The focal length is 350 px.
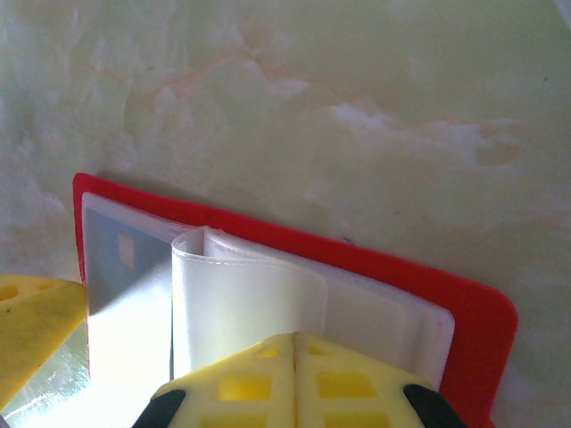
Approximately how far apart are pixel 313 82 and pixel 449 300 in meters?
0.062

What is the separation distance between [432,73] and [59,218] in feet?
0.560

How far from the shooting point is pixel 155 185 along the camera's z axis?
0.125 meters

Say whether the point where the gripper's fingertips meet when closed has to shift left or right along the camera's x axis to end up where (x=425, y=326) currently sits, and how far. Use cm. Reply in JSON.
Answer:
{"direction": "right", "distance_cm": 2.9}

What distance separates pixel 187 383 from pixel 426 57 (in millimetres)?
83

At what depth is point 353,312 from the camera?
0.087m

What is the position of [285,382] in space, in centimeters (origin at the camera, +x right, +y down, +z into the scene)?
(-0.1, 3.2, 6.6)

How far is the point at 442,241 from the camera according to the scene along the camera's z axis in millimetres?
78

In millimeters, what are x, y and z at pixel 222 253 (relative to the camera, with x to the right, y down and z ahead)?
(-20, 12, 104)

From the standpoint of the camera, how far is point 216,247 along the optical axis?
0.345ft

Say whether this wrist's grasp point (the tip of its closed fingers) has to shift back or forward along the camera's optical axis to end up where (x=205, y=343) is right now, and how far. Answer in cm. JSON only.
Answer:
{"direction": "forward", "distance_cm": 1.8}

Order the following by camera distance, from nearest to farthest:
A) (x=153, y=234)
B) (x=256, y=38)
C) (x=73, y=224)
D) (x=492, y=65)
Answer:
(x=492, y=65), (x=256, y=38), (x=153, y=234), (x=73, y=224)

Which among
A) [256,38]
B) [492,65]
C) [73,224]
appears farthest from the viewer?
[73,224]

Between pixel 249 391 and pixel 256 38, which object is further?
pixel 256 38

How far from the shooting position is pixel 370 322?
0.085m

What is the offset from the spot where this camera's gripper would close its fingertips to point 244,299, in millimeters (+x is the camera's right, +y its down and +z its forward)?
(-15, -12, 9)

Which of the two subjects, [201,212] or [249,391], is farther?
[201,212]

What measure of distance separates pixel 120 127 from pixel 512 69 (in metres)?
0.124

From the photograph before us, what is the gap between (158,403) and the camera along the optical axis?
0.197 feet

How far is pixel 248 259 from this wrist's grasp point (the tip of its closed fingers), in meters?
0.028

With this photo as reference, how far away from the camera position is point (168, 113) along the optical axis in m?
0.116

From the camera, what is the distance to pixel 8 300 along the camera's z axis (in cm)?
13.2

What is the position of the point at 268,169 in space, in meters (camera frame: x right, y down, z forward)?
(-0.006, -0.013, 0.099)

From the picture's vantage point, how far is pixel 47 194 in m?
0.167

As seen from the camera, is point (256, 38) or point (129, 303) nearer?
point (256, 38)

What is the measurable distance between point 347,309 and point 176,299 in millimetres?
59

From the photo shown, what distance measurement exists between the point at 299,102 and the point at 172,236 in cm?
5.9
